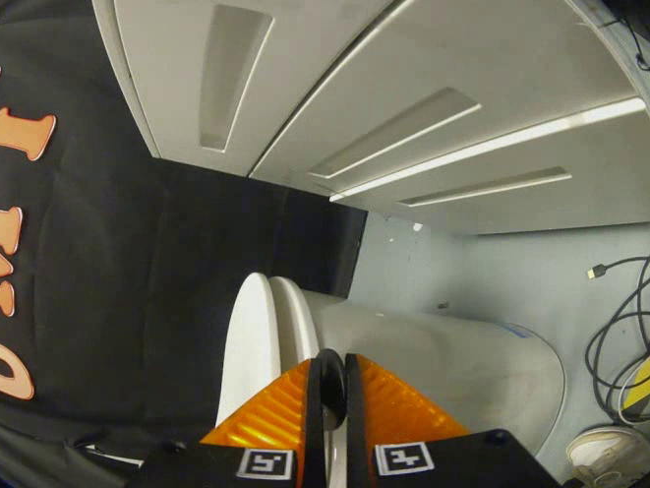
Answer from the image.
<question>What distance separates the black cloth wall seen at (123, 260) from the camera in inches? Answer in JSON.</question>
<answer>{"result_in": 29.0}</answer>
